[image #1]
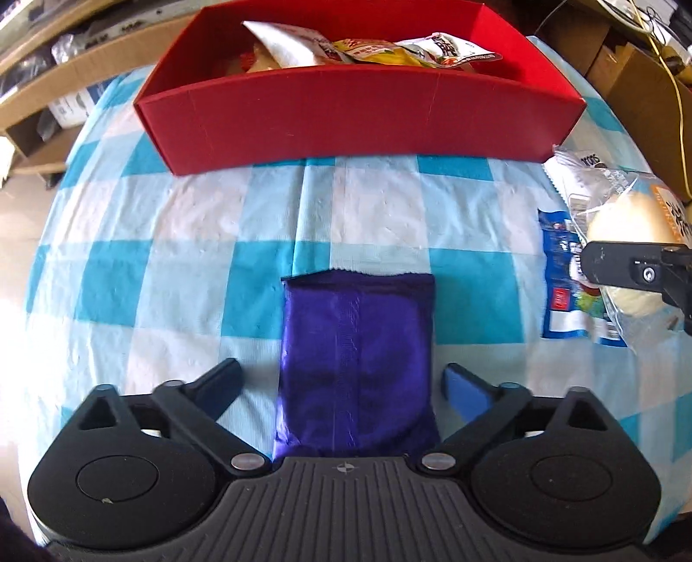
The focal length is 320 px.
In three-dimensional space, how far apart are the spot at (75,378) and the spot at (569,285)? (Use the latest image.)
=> It's about 30.6 cm.
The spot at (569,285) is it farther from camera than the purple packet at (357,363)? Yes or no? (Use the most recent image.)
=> Yes
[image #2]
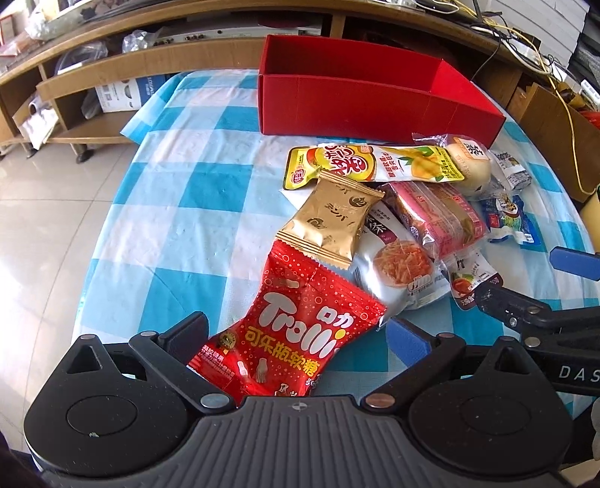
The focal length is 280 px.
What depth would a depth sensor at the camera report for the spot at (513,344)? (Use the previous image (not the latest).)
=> 16.1 cm, roughly.
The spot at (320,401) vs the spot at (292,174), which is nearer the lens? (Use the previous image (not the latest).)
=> Closer: the spot at (320,401)
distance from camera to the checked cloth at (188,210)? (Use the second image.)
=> That's 21.4 cm.
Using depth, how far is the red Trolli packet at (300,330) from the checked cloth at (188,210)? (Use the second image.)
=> Estimated: 13.3 cm.
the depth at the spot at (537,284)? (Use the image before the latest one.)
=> The camera is 17.3 cm from the spot at (537,284).
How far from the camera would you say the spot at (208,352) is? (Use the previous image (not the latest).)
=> The depth is 15.4 cm.
